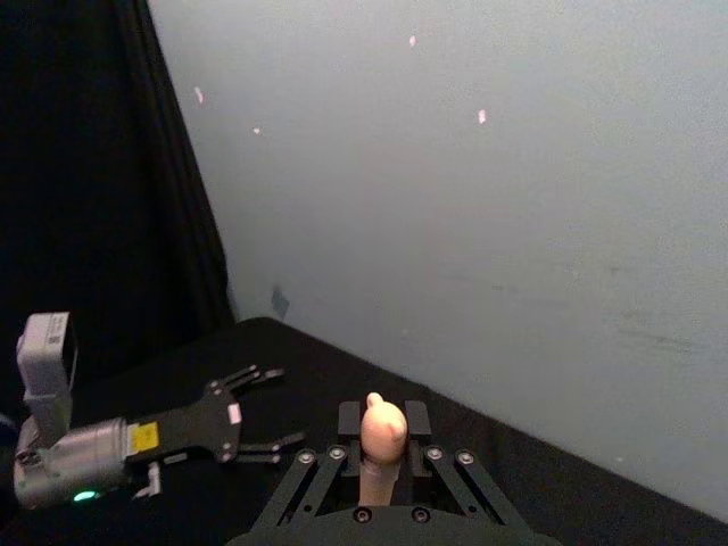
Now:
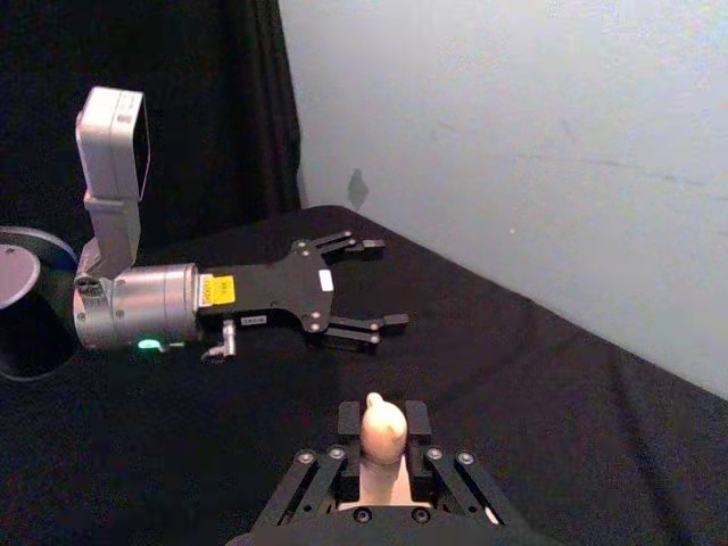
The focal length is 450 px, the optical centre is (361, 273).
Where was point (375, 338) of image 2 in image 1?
[277, 458]
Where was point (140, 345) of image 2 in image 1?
[76, 498]
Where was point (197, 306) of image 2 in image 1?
[125, 455]
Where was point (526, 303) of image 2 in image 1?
[424, 390]
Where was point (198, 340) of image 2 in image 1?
[128, 483]
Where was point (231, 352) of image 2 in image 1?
[156, 490]
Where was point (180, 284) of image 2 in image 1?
[109, 439]
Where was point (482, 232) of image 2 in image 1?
[383, 333]
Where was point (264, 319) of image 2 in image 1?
[184, 455]
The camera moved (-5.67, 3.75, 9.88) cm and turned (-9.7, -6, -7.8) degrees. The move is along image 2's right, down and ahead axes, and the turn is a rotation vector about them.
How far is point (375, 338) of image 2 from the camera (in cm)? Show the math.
Same point in image 1: (277, 458)
Lens distortion: small
Corrected for the turn = (277, 458) rotated by (9.7, 6, 7.8) degrees = (310, 363)
Parallax in x = 310 − 375 = -65 px
Pixels from centre = 310 − 361 = -51 px
Depth = (focal length × move right − pixels from centre × move ahead) ÷ parallax = (450 × (-5.67) − (-51) × 9.88) ÷ (-65) = (-2551.5 − (-503.88)) ÷ (-65) = -2047.62 ÷ (-65) = 31.5 cm
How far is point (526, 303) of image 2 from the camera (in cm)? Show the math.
Same point in image 1: (424, 390)
Lens distortion: small
Corrected for the turn = (424, 390) rotated by (9.7, 6, 7.8) degrees = (459, 323)
Parallax in x = 459 − 526 = -67 px
Pixels from centre = 459 − 361 = 98 px
Depth = (focal length × move right − pixels from centre × move ahead) ÷ parallax = (450 × (-5.67) − 98 × 9.88) ÷ (-67) = (-2551.5 − 968.24) ÷ (-67) = -3519.74 ÷ (-67) = 52.5 cm
